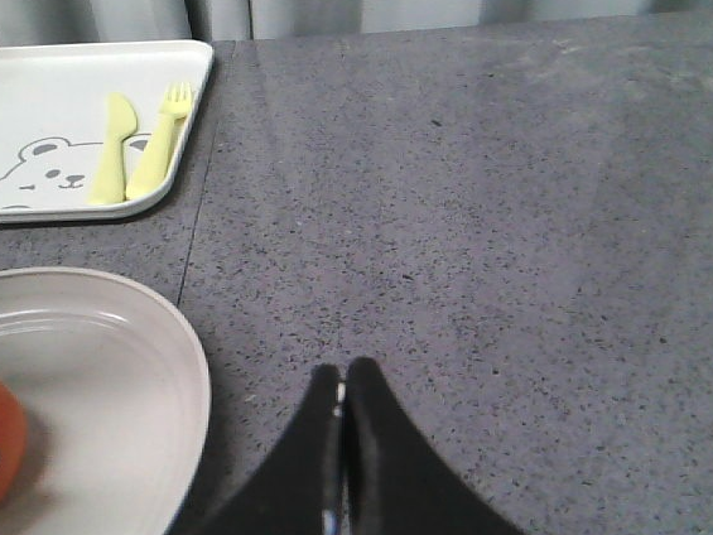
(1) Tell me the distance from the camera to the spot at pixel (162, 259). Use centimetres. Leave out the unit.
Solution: 36.1
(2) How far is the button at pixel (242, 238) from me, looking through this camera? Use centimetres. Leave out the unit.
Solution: Not in this picture.
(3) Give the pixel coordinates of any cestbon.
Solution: Not visible.
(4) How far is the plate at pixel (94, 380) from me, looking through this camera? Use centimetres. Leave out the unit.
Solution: 29.6
